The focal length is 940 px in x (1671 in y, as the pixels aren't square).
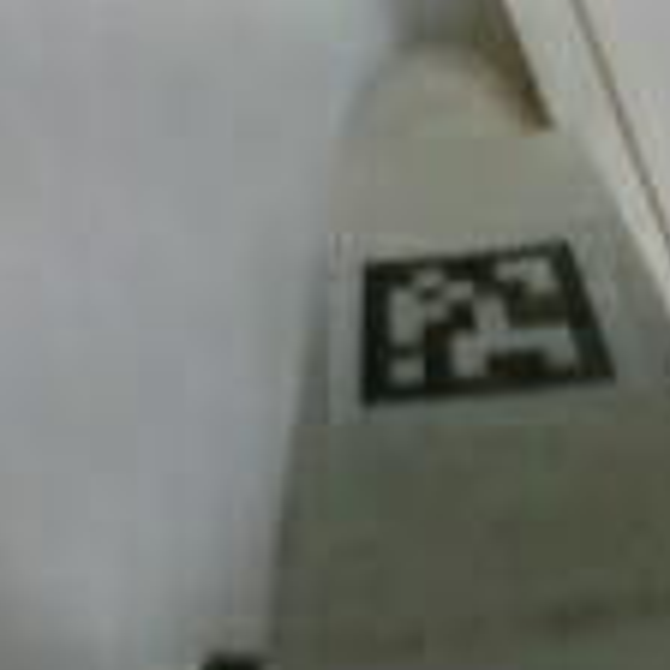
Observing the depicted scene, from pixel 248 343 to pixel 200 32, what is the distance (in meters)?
0.028

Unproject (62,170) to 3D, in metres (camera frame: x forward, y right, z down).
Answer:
(0.145, -0.040, -0.014)

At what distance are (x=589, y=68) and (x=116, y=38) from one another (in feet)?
0.227

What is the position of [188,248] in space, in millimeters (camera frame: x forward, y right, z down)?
(146, -22, -7)

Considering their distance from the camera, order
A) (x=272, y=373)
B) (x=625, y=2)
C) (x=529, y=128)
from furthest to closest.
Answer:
(x=272, y=373) > (x=529, y=128) > (x=625, y=2)

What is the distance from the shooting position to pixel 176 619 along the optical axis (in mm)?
160

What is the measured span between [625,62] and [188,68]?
6.4cm

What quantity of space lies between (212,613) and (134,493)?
17mm

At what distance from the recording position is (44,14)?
14.0 cm

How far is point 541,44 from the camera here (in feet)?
0.359

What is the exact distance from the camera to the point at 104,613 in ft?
0.525

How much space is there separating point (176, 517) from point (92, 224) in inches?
1.16

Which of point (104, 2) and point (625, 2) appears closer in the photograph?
point (625, 2)

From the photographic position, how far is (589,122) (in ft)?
0.364

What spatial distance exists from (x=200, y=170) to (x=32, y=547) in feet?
0.149

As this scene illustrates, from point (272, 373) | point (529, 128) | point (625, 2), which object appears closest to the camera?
point (625, 2)

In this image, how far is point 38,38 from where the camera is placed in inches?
5.56

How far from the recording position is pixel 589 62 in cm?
11.0

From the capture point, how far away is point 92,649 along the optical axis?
0.162m

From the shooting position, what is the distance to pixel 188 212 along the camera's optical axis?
14.5 centimetres

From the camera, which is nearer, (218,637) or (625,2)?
(625,2)

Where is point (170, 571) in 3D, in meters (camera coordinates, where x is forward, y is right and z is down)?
(0.158, -0.026, 0.021)

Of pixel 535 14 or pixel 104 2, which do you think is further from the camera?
pixel 104 2
